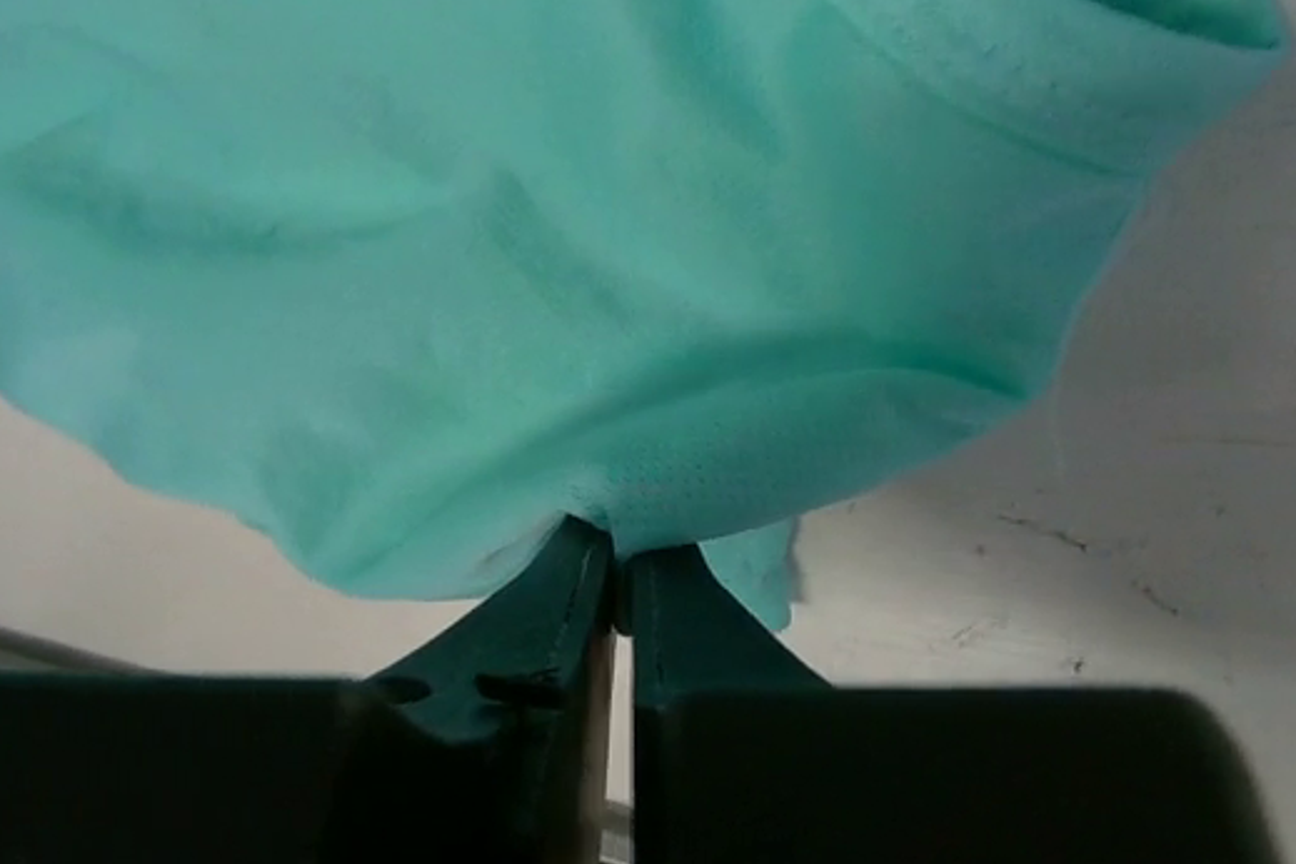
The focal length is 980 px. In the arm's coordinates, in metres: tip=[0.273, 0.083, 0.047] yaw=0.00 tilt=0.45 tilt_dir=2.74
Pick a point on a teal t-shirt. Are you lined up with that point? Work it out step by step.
Teal t-shirt: at (435, 171)
Going straight down, the gripper lands at: (722, 373)
Offset right in the picture ≈ -0.052 m
Offset up in the picture ≈ 0.031 m
Picture right, in the arm's axes = (cos(yaw), sin(yaw)) = (cos(0.00), sin(0.00)) = (1.000, 0.000)
Picture up, in the arm's axes = (-sin(yaw), cos(yaw)) = (0.000, 1.000)
Move = offset right × picture right + offset up × picture up = -0.052 × (1.000, 0.000) + 0.031 × (0.000, 1.000) = (-0.052, 0.031) m
Goal = tip + move = (0.273, 0.083) + (-0.052, 0.031) = (0.221, 0.114) m
Distance to move = √((-0.052)² + 0.031²) = 0.061 m
Lined up (within 0.02 m)? 0.061 ≥ 0.02, so no
